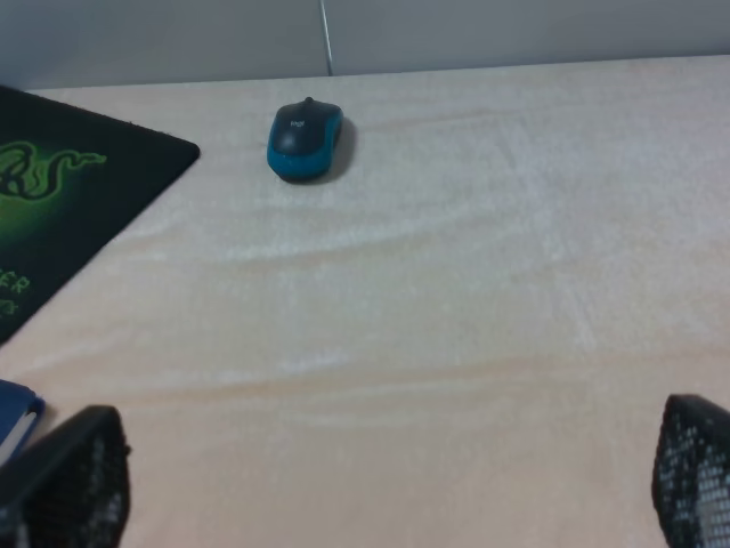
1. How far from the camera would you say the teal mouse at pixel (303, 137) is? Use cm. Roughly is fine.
55cm
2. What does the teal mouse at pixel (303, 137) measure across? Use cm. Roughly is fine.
5cm
